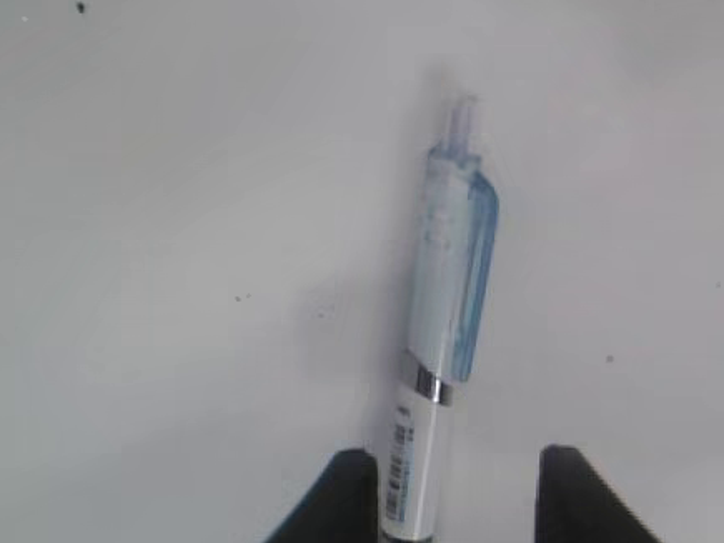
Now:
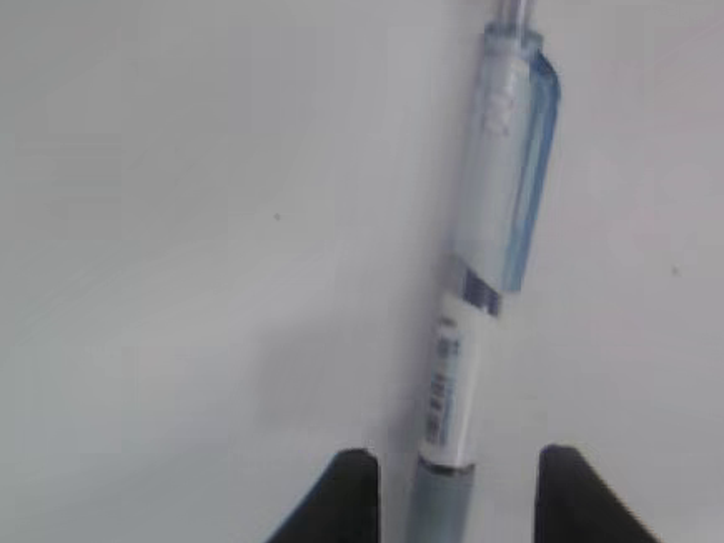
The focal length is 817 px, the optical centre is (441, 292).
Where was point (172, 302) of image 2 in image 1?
[155, 395]
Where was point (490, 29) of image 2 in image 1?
[433, 151]
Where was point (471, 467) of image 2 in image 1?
[429, 540]
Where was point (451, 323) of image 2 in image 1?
[406, 413]
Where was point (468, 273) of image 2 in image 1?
[420, 368]
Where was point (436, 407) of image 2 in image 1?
[395, 487]
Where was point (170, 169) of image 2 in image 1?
[150, 278]
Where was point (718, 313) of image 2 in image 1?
[649, 394]
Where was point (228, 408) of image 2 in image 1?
[209, 488]
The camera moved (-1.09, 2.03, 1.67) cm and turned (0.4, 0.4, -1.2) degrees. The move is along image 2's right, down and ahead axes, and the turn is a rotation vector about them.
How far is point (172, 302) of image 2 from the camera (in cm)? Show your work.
Match in image 1: (155, 395)
Lens distortion: small
Corrected for the turn = (155, 395) rotated by (-0.4, -0.4, 1.2) degrees = (146, 395)
Disparity in y = 395 - 302 = 93 px
Pixels from centre = 395 - 292 = 103 px
Depth = (focal length · move down - pixels from centre · move ahead) / disparity = (817 · 2.03 - 103 · 1.67) / 93 = (1658.51 - 172.01) / 93 = 1486.5 / 93 = 16.0 cm
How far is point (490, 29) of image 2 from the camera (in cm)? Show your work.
Match in image 1: (433, 151)
Lens distortion: small
Corrected for the turn = (433, 151) rotated by (-0.4, -0.4, 1.2) degrees = (430, 157)
Disparity in y = 157 - 29 = 128 px
Pixels from centre = 157 - 292 = -135 px
Depth = (focal length · move down - pixels from centre · move ahead) / disparity = (817 · 2.03 - (-135) · 1.67) / 128 = (1658.51 - (-225.45)) / 128 = 1883.96 / 128 = 14.7 cm
